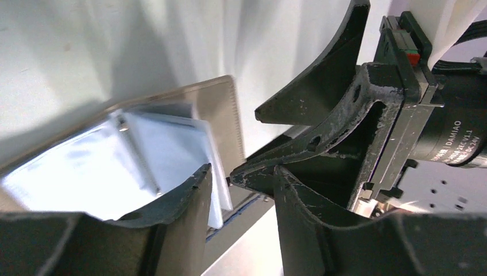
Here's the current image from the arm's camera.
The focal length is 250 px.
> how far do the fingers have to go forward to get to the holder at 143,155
about 2.9 cm
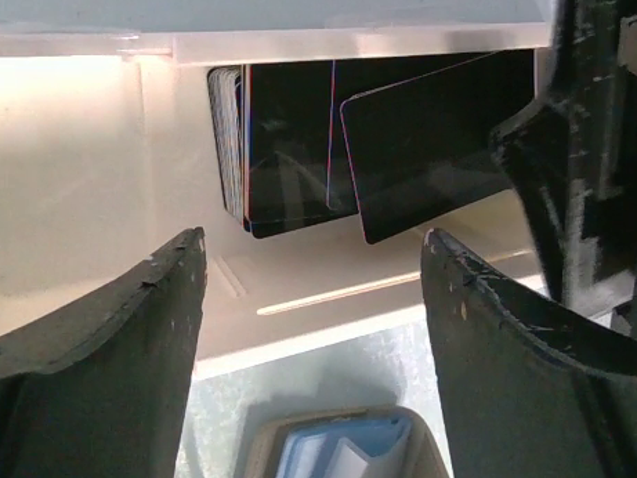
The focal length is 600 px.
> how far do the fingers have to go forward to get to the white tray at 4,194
about 3.4 cm
